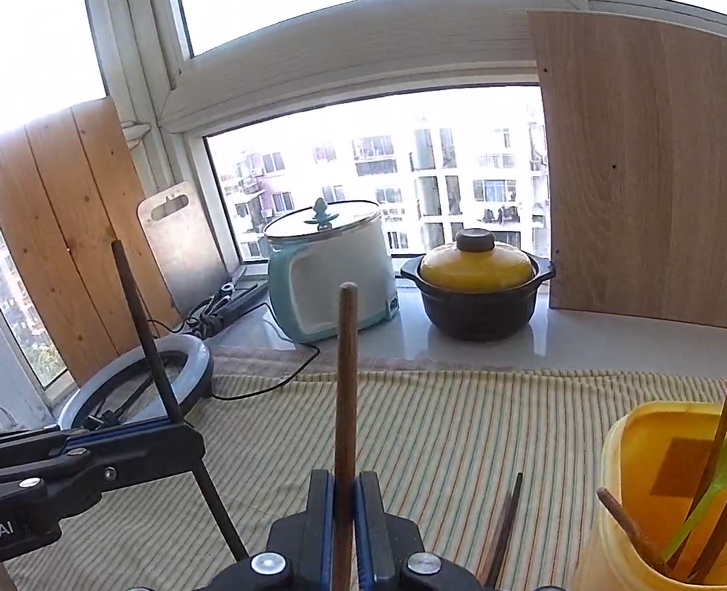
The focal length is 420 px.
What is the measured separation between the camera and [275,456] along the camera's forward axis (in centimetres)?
37.9

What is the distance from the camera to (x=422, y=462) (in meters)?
0.347

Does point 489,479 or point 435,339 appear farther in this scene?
point 435,339

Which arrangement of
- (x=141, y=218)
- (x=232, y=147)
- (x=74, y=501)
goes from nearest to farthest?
(x=74, y=501) → (x=141, y=218) → (x=232, y=147)

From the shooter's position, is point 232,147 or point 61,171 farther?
point 232,147

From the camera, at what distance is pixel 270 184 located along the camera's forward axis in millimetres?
766

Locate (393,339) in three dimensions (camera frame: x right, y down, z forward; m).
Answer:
(0.040, 0.057, 0.545)

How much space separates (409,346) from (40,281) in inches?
20.68

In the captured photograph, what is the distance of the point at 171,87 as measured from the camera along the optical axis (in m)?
0.651

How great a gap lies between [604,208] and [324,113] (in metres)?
0.456

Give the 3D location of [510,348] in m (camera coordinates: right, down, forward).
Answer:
(0.179, 0.059, 0.488)

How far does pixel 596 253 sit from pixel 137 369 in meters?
0.676

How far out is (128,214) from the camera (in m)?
0.619

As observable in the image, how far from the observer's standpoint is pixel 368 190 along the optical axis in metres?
0.709

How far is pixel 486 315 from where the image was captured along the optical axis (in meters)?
0.483

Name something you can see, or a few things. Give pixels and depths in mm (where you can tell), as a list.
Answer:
- brown wooden chopstick (346, 387): 106 mm
- green spoon (722, 484)

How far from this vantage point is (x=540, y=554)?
0.797 feet

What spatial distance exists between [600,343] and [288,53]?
0.597m
